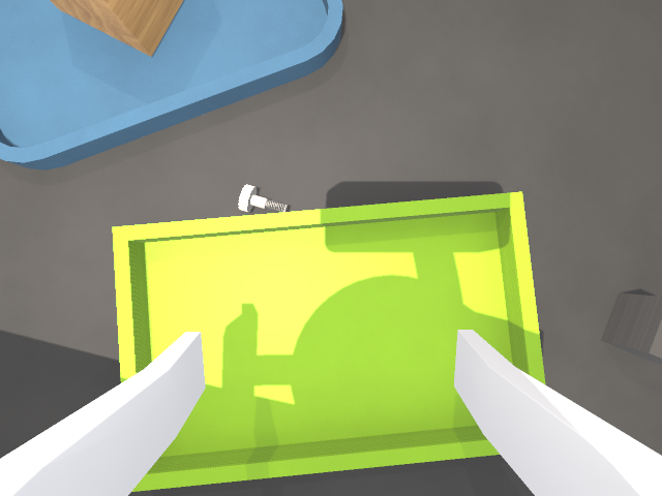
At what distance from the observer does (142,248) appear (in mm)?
186

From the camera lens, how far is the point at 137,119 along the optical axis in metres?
0.182

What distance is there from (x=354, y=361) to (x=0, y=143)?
0.716 feet

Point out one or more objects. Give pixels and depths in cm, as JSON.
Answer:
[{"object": "tray", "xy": [327, 331], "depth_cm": 18.8}, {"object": "bolt", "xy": [252, 199], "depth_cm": 18.4}]

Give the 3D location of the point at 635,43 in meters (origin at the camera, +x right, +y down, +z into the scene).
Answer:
(0.179, -0.120, 0.203)

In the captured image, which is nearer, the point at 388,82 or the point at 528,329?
the point at 528,329

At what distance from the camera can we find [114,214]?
0.632 ft

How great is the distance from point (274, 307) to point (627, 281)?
0.652 ft

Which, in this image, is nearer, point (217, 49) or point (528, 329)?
point (528, 329)

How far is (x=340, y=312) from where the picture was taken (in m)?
0.189

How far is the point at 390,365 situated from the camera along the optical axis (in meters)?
0.188

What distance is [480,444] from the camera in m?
0.171

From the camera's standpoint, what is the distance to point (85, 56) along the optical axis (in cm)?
19.4

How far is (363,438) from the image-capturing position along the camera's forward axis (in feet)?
0.601

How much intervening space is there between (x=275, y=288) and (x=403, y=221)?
8.0 cm

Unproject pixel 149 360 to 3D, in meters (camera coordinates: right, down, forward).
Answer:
(-0.097, 0.060, 0.184)

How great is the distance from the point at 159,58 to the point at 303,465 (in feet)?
0.757
